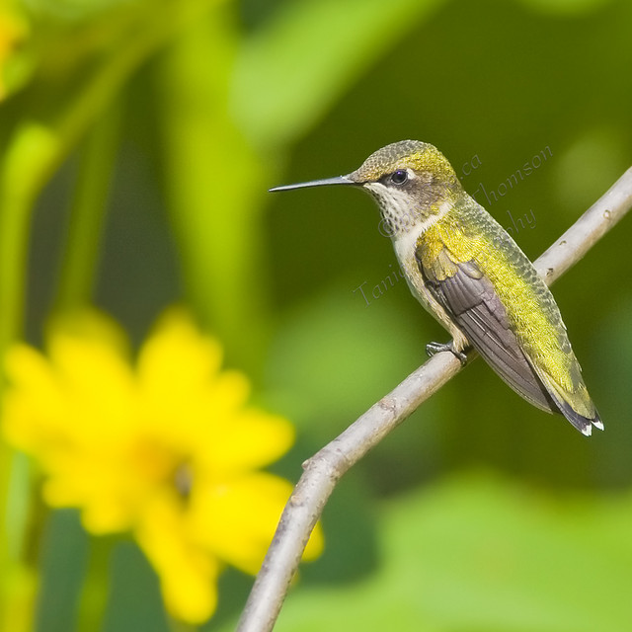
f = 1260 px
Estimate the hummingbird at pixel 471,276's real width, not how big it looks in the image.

2.2 centimetres

